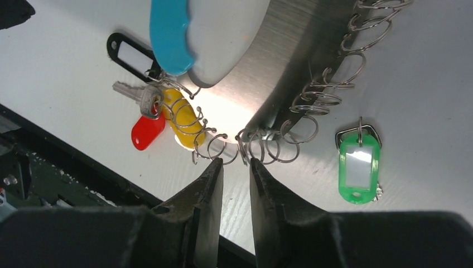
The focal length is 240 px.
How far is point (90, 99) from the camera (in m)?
0.21
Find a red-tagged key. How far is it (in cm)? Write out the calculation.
Pixel: (148, 128)
Endpoints: (138, 121), (156, 137)
Apparent size = sqrt((156 - 138)**2 + (137 - 121)**2) = 24 px
Actual size ~ 2.0 cm
Depth = focal length * actual size / apparent size = 240 * 2.0 / 24 = 20.0 cm
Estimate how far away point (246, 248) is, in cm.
21.1
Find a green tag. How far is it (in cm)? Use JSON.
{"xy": [358, 156], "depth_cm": 14.3}
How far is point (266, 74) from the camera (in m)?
0.15
